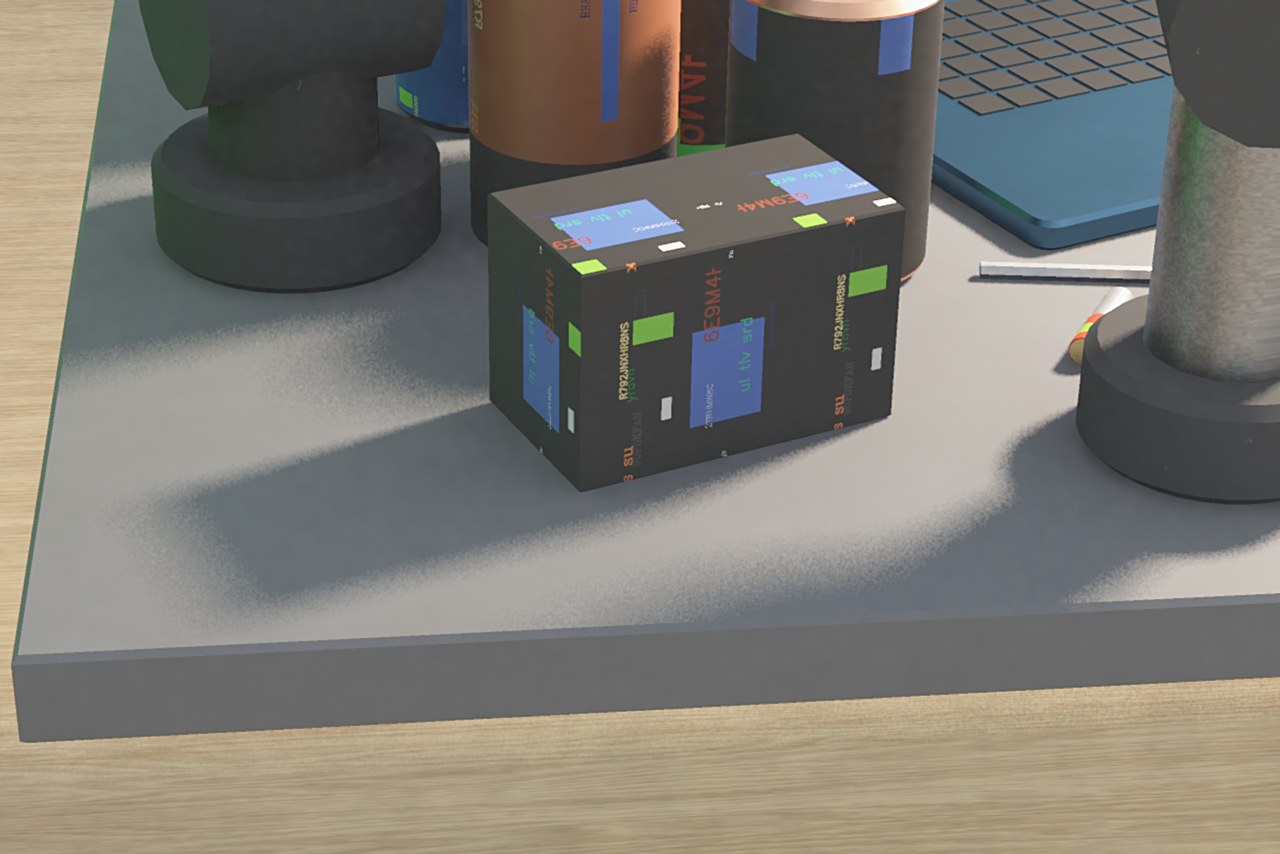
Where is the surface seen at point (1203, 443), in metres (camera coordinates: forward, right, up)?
(0.823, 0.171, -0.005)

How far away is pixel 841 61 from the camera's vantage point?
35.80 inches

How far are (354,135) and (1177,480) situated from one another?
316mm

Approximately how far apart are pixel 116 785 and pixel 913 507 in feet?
4.42

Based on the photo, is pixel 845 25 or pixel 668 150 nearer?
pixel 845 25

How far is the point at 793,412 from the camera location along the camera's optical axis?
0.86 meters

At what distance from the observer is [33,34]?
3443mm

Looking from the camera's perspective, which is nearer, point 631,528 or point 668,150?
point 631,528

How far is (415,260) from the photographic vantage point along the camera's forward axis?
0.98 meters

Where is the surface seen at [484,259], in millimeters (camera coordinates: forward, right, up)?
(980, -56, 61)

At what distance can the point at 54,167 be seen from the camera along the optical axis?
10.102 feet

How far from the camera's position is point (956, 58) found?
44.38 inches

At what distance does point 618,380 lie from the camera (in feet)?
2.70

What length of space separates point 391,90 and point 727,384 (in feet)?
1.09

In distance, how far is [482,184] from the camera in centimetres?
98.0

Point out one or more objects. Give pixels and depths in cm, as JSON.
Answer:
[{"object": "box", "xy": [692, 308], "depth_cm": 82.3}]

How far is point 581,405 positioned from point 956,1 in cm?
43.8

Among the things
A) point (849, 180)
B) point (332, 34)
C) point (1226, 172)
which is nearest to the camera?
point (1226, 172)
